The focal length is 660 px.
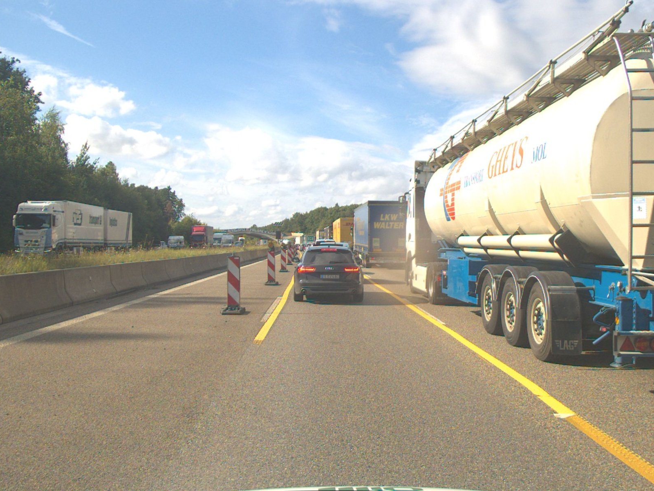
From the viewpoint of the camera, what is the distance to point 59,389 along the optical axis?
6927 mm

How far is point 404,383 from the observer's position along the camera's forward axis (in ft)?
24.0

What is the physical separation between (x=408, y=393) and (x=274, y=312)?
8100 mm

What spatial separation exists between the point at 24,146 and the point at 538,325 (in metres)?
60.0

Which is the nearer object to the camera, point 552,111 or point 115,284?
point 552,111

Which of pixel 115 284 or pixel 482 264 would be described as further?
pixel 115 284

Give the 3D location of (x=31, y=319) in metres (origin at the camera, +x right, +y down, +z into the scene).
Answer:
(-5.88, 1.41, 13.24)

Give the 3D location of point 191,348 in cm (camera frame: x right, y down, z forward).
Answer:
(-197, 143, 962)

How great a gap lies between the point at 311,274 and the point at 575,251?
9407 millimetres

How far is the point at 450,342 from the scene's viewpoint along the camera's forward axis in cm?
1042

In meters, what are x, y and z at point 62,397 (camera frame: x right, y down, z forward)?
(-2.61, 1.43, 6.55)

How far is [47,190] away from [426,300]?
185ft

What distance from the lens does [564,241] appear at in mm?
8251

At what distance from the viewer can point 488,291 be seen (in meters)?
11.7

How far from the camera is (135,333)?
1108 cm

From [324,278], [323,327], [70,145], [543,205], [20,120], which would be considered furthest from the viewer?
[70,145]

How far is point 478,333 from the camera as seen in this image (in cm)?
1143

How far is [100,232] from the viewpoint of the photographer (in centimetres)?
5254

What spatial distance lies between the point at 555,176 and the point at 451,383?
9.33ft

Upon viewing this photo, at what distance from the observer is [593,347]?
8.13m

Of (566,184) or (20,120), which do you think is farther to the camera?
(20,120)

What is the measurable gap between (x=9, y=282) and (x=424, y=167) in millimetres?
11997

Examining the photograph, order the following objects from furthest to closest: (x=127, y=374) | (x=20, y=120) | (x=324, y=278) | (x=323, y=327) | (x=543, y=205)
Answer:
1. (x=20, y=120)
2. (x=324, y=278)
3. (x=323, y=327)
4. (x=543, y=205)
5. (x=127, y=374)
